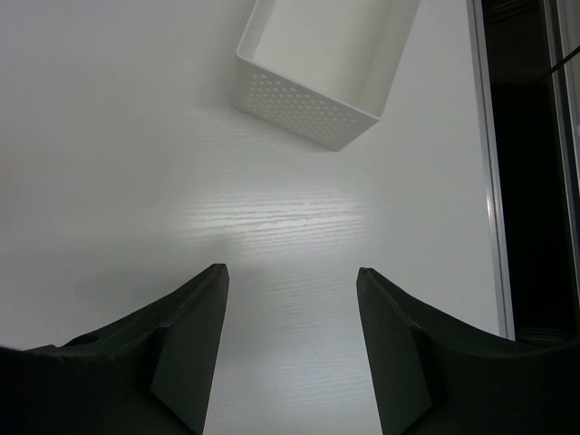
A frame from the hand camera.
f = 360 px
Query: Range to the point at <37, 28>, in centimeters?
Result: 32cm
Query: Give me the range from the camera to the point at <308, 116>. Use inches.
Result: 12in
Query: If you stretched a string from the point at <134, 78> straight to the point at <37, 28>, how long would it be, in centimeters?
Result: 9cm
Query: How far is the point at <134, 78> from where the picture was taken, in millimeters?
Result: 330mm
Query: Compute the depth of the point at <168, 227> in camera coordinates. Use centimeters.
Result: 33cm
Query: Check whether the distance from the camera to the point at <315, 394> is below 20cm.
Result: Nope
